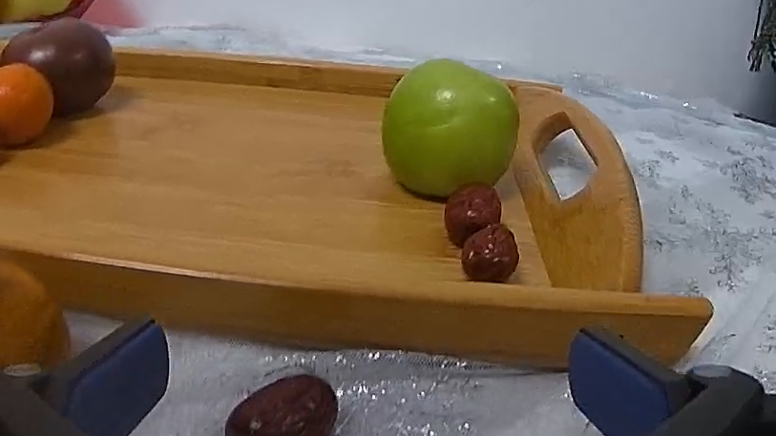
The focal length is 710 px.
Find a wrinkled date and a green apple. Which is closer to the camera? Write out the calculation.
Wrinkled date: pixel (285, 421), depth ≈ 16.9 cm
Green apple: pixel (450, 119), depth ≈ 28.3 cm
Comparison: 16.9 < 28.3
Closer to the camera: wrinkled date
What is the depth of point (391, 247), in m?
0.263
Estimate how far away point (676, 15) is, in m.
0.737
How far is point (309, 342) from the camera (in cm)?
20.8
